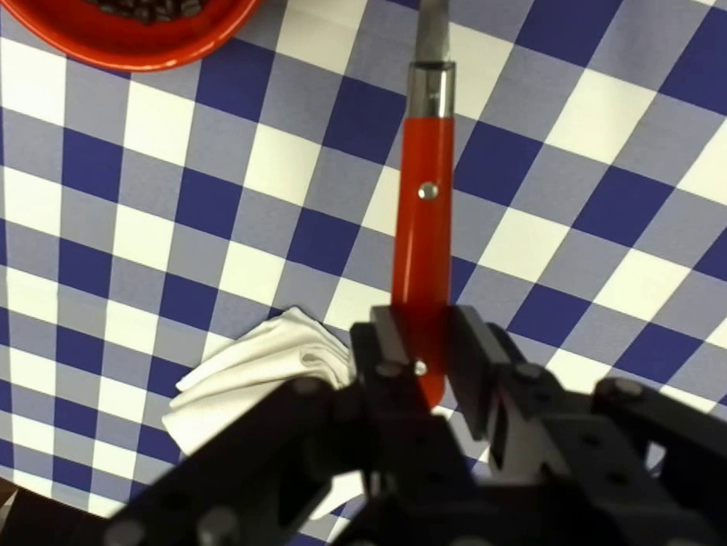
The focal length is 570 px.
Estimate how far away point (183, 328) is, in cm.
44.9
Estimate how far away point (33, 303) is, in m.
0.46
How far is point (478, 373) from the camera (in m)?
0.14
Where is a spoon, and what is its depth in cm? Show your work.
Position in the image: (423, 218)
Edge pixels: (397, 201), (451, 204)
Size in the image = √((451 - 397)² + (204 - 201)²) = 54 px
Physical size ≈ 1.5 cm
Depth = focal length · physical size / size in the image = 570 · 1.5 / 54 = 15.8 cm
